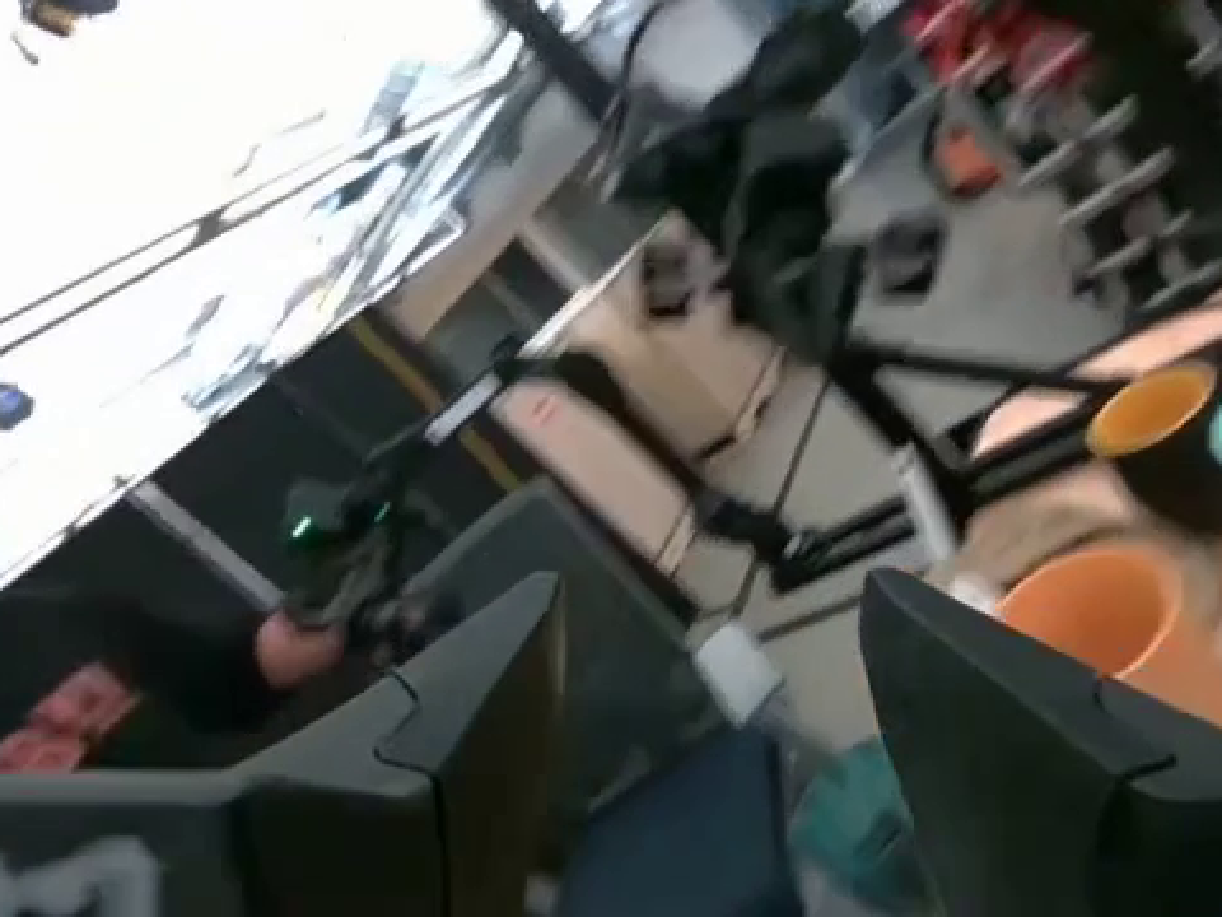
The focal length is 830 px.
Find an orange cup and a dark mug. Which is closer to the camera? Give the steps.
Orange cup: pixel (1095, 602), depth: about 35.1 cm
Dark mug: pixel (1151, 421), depth: about 64.1 cm
Depths: 35.1 < 64.1
Answer: orange cup
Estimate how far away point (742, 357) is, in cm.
464.6
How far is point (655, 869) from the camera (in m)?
1.41
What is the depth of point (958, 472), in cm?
89.9
